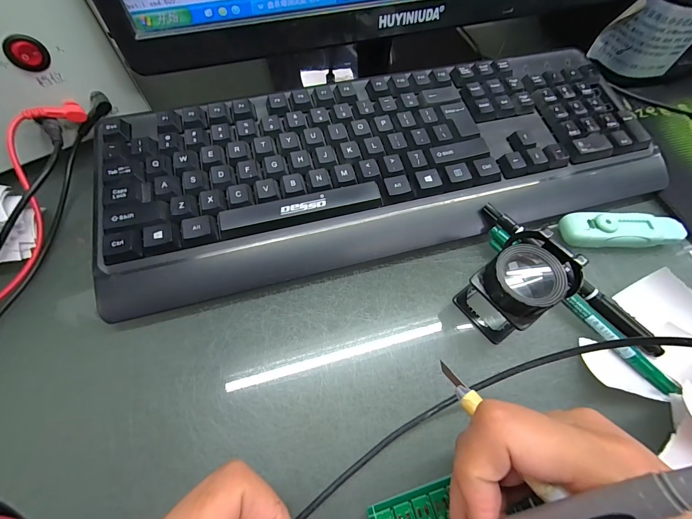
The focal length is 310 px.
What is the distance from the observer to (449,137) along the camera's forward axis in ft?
0.807

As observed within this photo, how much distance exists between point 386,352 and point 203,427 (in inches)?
4.57

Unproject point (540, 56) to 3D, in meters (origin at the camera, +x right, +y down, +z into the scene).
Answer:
(0.188, -0.196, 0.300)

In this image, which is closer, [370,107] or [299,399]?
[299,399]

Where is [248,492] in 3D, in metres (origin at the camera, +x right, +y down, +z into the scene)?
(-0.035, 0.085, 0.113)

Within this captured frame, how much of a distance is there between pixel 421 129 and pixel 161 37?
0.202 metres

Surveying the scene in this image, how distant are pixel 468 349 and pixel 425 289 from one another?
48 millimetres

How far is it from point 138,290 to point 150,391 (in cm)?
6.3

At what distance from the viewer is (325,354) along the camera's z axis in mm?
198

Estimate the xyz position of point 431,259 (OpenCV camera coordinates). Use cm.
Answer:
(6.5, 0.0, 23.5)

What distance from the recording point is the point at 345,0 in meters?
0.236

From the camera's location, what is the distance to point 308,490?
164 mm

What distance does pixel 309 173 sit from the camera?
0.738 feet

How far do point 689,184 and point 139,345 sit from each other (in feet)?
1.501

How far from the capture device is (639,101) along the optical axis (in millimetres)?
324

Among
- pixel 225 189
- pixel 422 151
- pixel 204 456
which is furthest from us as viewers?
pixel 422 151

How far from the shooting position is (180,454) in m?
0.172

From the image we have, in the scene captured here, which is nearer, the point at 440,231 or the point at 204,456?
the point at 204,456

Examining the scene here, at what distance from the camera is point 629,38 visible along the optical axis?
0.304m

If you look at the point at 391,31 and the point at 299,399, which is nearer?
the point at 299,399

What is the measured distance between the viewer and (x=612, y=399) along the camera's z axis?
0.623 ft

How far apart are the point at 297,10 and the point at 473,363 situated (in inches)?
11.07

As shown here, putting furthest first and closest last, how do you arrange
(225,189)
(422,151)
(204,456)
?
(422,151)
(225,189)
(204,456)
